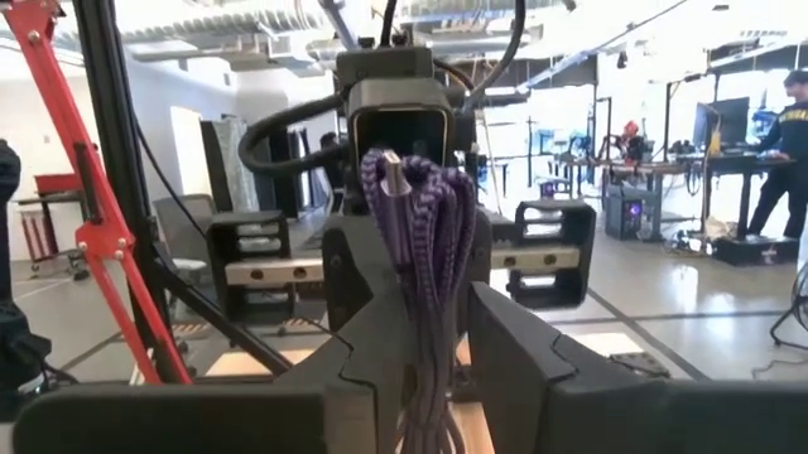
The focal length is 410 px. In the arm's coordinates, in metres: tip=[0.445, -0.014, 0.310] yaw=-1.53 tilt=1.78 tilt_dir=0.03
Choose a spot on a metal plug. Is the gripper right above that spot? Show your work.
Metal plug: pixel (393, 170)
Where the gripper would land: (440, 299)
Gap right in the picture ≈ -0.010 m
Gap up in the picture ≈ -0.003 m
Picture right, in the arm's axes = (cos(yaw), sin(yaw)) = (cos(-1.53), sin(-1.53)) = (0.041, -0.999)
Picture up, in the arm's axes = (-sin(yaw), cos(yaw)) = (0.999, 0.041)
Move = gap right × picture right + gap up × picture up = -0.010 × (0.041, -0.999) + (-0.003) × (0.999, 0.041) = (-0.003, 0.010) m
Goal = tip + move = (0.445, -0.014) + (-0.003, 0.010) = (0.442, -0.004) m
Distance to move = √((-0.003)² + 0.010²) = 0.010 m
Lined up (within 0.02 m)? 0.010 < 0.02, so yes
